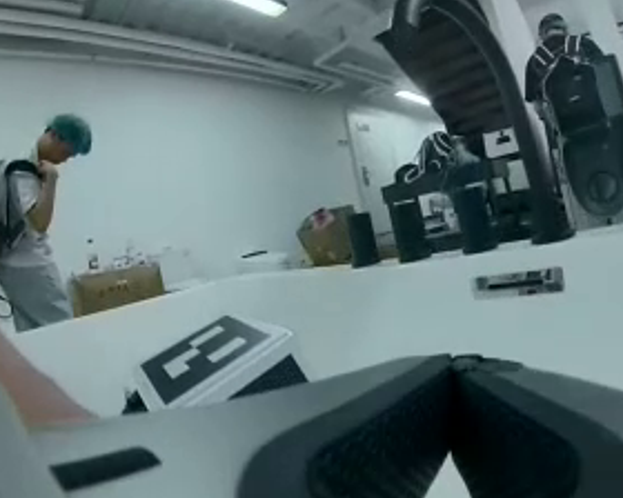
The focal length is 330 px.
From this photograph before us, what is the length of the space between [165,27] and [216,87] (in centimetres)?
83.0

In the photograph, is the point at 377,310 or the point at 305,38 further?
the point at 305,38

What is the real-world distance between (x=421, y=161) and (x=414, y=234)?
88.95 inches

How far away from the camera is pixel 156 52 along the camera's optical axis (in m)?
2.88

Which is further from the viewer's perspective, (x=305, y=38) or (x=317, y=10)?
(x=305, y=38)

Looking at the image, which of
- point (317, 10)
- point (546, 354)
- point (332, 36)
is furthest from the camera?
point (332, 36)

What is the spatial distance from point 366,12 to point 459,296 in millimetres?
3451

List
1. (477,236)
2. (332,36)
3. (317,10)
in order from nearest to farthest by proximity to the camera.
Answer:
(477,236), (317,10), (332,36)

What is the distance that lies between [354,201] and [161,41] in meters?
3.15

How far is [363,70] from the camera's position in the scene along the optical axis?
4.07 meters

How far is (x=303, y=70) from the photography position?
3.83m

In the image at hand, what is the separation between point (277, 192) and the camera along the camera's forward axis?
4.11 meters

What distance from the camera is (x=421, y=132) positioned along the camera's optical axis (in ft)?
18.60

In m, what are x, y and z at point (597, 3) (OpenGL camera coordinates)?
(1.967, 1.837, -1.422)

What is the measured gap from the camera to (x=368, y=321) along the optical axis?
20.20 inches

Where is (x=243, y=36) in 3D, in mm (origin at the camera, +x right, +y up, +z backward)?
(-899, 2259, -3445)

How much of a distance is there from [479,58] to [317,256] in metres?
3.06

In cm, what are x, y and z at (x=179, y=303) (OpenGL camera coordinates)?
(-31.2, -12.9, -84.0)

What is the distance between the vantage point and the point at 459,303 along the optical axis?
38.6 centimetres

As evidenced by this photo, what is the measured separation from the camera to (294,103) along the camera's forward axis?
4.29 meters

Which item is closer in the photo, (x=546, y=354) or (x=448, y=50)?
(x=546, y=354)

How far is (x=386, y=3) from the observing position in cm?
284.7

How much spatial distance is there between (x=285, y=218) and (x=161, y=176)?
4.818 ft
